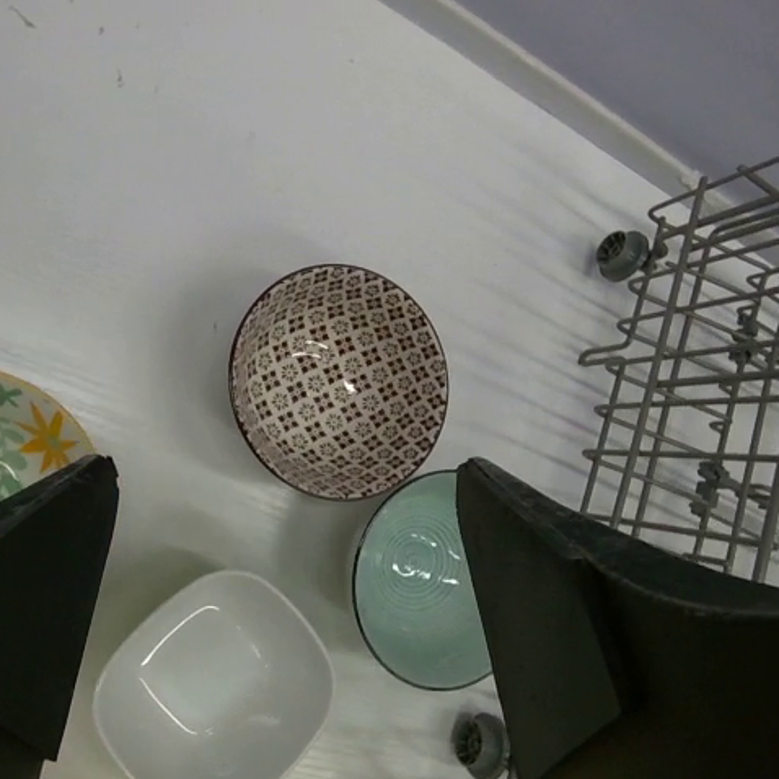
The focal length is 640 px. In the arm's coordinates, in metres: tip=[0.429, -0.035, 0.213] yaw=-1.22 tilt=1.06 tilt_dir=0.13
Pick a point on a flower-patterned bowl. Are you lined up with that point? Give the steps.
Flower-patterned bowl: at (338, 375)
Spot straight below the gripper: (161, 477)
Gap right in the picture ≈ 0.096 m
Gap up in the picture ≈ 0.058 m
Picture right, in the arm's axes = (cos(yaw), sin(yaw)) = (cos(-1.22), sin(-1.22)) = (0.344, -0.939)
Picture up, in the arm's axes = (-sin(yaw), cos(yaw)) = (0.939, 0.344)
Move = gap right × picture right + gap up × picture up = 0.096 × (0.344, -0.939) + 0.058 × (0.939, 0.344) = (0.087, -0.070) m
Goal = tip + move = (0.429, -0.035) + (0.087, -0.070) = (0.516, -0.105) m
Distance to move = √(0.087² + (-0.070)²) = 0.112 m
Lined up (within 0.02 m)? 0.112 ≥ 0.02, so no
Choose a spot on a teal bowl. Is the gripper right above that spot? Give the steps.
Teal bowl: at (418, 620)
Spot straight below the gripper: (161, 477)
Gap right in the picture ≈ 0.136 m
Gap up in the picture ≈ -0.079 m
Picture right, in the arm's axes = (cos(yaw), sin(yaw)) = (cos(-1.22), sin(-1.22)) = (0.344, -0.939)
Picture up, in the arm's axes = (-sin(yaw), cos(yaw)) = (0.939, 0.344)
Move = gap right × picture right + gap up × picture up = 0.136 × (0.344, -0.939) + (-0.079) × (0.939, 0.344) = (-0.027, -0.155) m
Goal = tip + move = (0.429, -0.035) + (-0.027, -0.155) = (0.402, -0.190) m
Distance to move = √((-0.027)² + (-0.155)²) = 0.157 m
Lined up (within 0.02 m)? 0.157 ≥ 0.02, so no
